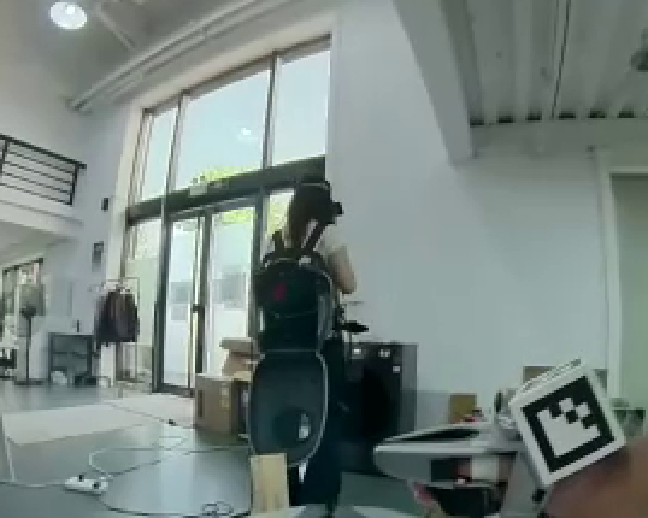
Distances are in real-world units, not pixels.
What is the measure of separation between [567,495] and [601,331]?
2.79 m

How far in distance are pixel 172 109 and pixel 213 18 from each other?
167.8 cm

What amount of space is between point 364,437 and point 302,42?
14.918 feet

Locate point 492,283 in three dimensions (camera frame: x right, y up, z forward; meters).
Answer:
(1.309, -0.157, 2.687)

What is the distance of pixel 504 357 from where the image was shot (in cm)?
252.0

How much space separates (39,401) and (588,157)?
580.8 cm

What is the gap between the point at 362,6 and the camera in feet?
12.57

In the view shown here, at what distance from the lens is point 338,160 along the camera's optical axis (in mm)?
3516

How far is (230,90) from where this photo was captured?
487.2 cm

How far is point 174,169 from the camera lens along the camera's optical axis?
4981mm

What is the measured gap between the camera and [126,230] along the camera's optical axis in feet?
17.11

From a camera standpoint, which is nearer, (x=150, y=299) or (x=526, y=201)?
(x=526, y=201)

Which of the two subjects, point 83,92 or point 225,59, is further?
point 83,92

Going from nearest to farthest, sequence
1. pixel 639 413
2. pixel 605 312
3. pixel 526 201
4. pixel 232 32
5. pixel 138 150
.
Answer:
pixel 639 413
pixel 605 312
pixel 526 201
pixel 232 32
pixel 138 150

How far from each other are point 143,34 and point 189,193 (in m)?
2.96

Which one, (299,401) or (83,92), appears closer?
(299,401)

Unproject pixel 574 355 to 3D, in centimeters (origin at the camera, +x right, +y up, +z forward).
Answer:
(185.9, -64.5, 230.9)

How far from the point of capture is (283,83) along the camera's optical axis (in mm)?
4444

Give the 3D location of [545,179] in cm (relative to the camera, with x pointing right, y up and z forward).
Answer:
(174.3, 68.3, 267.4)

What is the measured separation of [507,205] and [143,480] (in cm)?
317.9

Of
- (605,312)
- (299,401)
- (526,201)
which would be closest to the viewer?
(299,401)

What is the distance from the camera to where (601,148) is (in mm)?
2499

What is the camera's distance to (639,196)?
2378 mm
